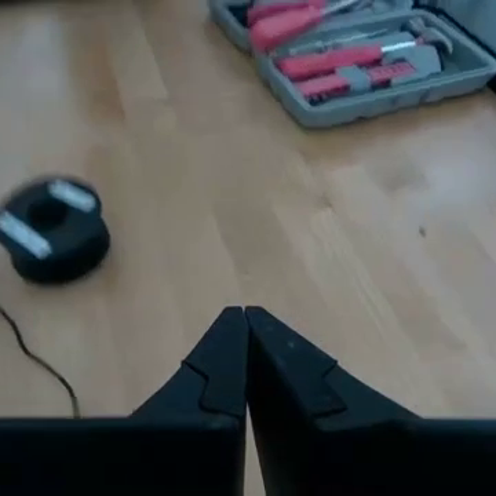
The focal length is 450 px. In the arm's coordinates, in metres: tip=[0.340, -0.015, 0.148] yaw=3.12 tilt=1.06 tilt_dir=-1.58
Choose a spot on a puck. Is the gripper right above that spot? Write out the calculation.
Puck: at (50, 229)
Going straight down, the gripper lands at: (229, 476)
Gap right in the picture ~ -0.107 m
Gap up in the picture ~ 0.127 m
Picture right, in the arm's axes = (cos(yaw), sin(yaw)) = (cos(3.12), sin(3.12)) = (-1.000, 0.022)
Picture up, in the arm's axes = (-sin(yaw), cos(yaw)) = (-0.022, -1.000)
Move = gap right * picture right + gap up * picture up = -0.107 * (-1.000, 0.022) + 0.127 * (-0.022, -1.000) = (0.104, -0.129) m
Target = tip + move = (0.340, -0.015) + (0.104, -0.129) = (0.444, -0.144) m
Length of the move = sqrt(0.104**2 + (-0.129)**2) = 0.166 m
Lined up (within 0.02 m)? 0.166 >= 0.02, so no
